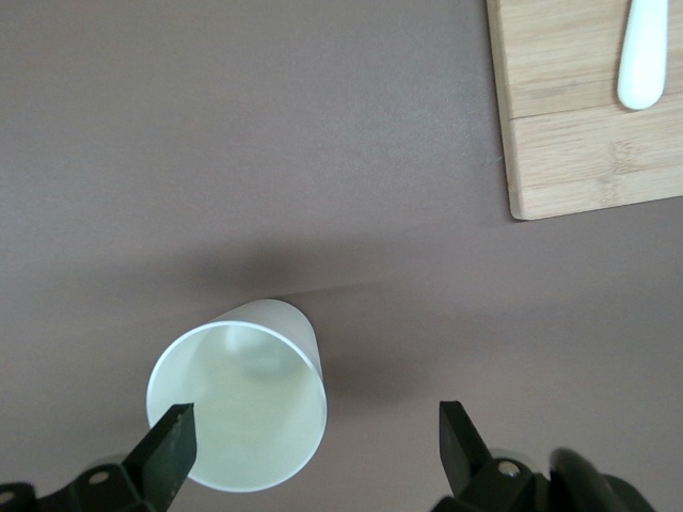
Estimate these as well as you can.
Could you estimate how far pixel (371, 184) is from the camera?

Its depth is about 23.7 cm.

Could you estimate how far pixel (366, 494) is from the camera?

Its depth is about 26.5 cm.

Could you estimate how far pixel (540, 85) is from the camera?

Its depth is about 21.7 cm.

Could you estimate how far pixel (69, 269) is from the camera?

Its depth is about 24.2 cm.

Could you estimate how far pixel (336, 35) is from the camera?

Its depth is about 22.5 cm.

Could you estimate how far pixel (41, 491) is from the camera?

Its depth is about 26.2 cm.

